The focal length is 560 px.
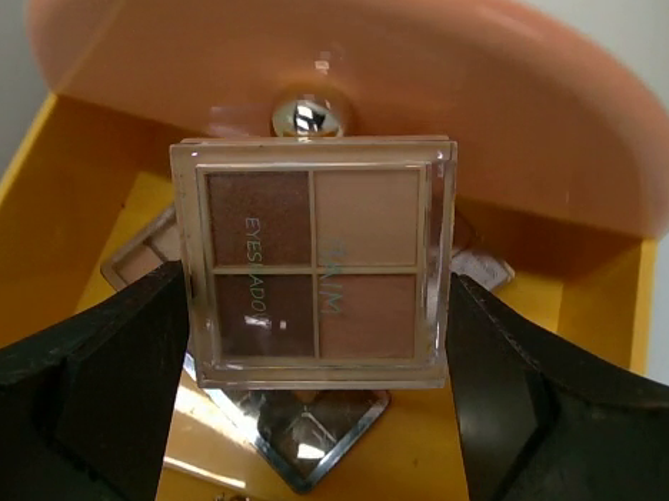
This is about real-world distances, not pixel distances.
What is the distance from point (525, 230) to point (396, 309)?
13.0 cm

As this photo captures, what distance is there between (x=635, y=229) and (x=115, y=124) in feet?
0.666

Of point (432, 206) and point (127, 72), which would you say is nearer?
point (432, 206)

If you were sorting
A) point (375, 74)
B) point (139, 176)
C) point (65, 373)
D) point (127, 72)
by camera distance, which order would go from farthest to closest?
point (139, 176) → point (127, 72) → point (375, 74) → point (65, 373)

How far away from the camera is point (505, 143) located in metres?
0.153

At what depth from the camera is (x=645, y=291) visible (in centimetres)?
17.1

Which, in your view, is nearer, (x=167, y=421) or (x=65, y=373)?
(x=65, y=373)

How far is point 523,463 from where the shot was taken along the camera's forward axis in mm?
74

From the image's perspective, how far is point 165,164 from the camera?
269 mm

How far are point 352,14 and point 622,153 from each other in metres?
0.078

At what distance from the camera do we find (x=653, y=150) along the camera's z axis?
139 millimetres

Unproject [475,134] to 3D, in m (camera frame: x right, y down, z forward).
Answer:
(0.039, -0.032, 0.153)

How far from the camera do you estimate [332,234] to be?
13.0 centimetres

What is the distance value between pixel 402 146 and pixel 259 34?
4.8 centimetres

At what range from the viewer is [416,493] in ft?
0.717

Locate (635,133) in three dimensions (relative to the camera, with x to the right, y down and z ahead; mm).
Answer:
(74, -29, 135)

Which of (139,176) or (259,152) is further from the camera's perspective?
(139,176)

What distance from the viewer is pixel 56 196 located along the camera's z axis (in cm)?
21.5

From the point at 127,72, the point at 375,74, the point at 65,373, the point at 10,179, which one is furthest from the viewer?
the point at 10,179

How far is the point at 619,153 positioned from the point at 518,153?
0.085ft

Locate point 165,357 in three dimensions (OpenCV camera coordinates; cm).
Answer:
(-3.4, 2.1, 11.4)

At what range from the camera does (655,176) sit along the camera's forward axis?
0.484 feet

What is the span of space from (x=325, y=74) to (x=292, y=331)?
66 mm
